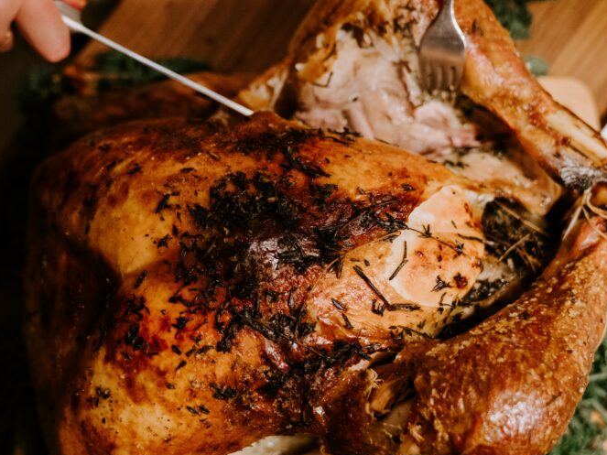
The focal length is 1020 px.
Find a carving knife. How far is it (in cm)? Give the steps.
Location: (140, 59)
Edges: (56, 2), (251, 114)
Size in pixels = √((251 − 56)² + (114 − 2)²) = 225 px
Real size ≈ 11.9 cm
Distance = focal length × real size ÷ size in pixels = 1020 × 11.9 ÷ 225 = 53.9 cm
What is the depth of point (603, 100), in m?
0.65
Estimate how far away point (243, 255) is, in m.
0.47
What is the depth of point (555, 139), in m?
0.52
